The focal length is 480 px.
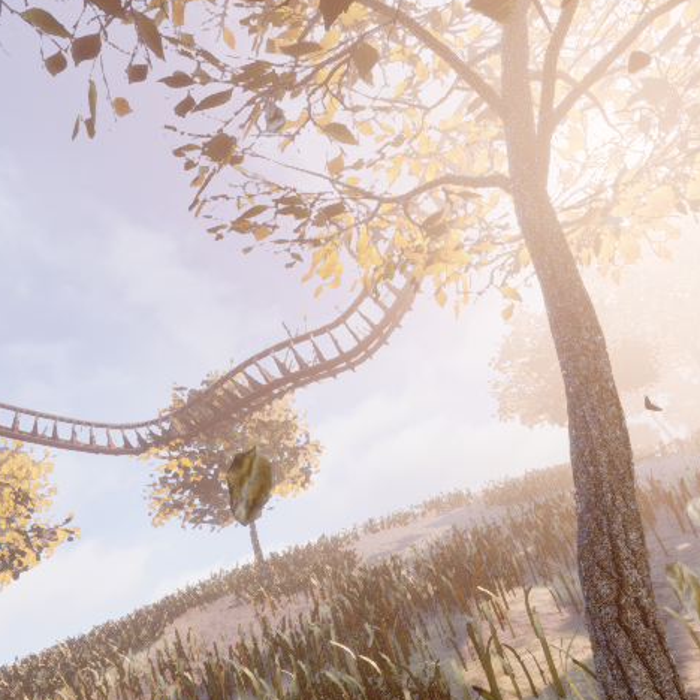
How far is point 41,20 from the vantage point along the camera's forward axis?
6022 millimetres

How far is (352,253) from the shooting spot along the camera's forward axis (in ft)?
35.6

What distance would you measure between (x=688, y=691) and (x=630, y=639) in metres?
2.19

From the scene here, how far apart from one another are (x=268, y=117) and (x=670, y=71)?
7440 millimetres

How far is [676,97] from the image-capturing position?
7.16m

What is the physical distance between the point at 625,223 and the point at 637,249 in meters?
4.98

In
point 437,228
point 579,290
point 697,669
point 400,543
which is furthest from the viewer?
point 400,543

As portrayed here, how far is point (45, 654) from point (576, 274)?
30.5 meters

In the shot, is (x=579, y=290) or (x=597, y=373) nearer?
(x=597, y=373)

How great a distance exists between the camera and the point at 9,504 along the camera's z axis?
23881 mm

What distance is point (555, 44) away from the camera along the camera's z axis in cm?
402

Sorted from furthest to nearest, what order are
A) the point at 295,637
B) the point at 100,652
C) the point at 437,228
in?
the point at 100,652 > the point at 295,637 > the point at 437,228

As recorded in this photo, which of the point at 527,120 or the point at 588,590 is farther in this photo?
the point at 527,120

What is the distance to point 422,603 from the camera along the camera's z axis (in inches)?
441

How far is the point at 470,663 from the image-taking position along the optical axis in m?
7.33

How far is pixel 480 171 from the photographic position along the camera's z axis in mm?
10096

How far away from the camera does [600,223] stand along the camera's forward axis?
23.8 ft

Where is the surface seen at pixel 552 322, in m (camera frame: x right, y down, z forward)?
(1.95, -0.25, 4.45)

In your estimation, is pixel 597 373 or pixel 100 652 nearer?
pixel 597 373

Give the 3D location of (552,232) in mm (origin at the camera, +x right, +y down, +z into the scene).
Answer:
(1991, -1129, 4600)

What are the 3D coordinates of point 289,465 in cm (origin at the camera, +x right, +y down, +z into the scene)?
(-302, 607, 2465)

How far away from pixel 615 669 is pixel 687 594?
4.52 ft

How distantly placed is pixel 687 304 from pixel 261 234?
40942mm
